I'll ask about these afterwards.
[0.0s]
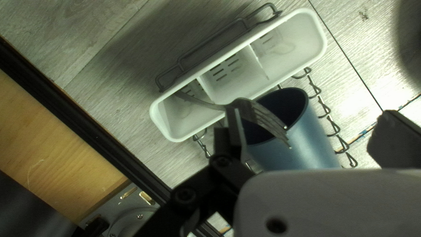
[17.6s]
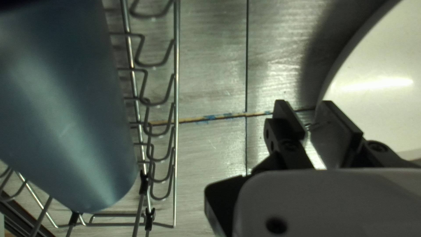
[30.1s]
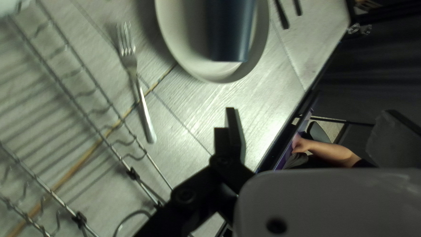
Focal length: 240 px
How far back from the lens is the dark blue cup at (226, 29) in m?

0.360 m.

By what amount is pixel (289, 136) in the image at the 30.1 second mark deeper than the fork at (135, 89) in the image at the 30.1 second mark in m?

0.214 m.

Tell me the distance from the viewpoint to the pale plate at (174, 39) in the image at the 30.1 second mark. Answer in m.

0.367 m.

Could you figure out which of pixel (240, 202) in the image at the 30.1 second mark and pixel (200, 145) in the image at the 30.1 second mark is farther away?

Pixel (200, 145) in the image at the 30.1 second mark.

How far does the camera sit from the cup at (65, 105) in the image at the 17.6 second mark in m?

0.117 m.

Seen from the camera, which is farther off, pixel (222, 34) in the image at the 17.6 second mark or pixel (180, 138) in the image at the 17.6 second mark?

Pixel (180, 138) in the image at the 17.6 second mark.

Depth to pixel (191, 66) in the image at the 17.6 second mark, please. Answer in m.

0.208 m.

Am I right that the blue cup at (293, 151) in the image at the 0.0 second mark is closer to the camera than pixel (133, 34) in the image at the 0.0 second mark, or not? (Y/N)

Y.

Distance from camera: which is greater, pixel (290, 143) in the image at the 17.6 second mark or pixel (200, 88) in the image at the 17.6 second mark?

Pixel (200, 88) in the image at the 17.6 second mark.

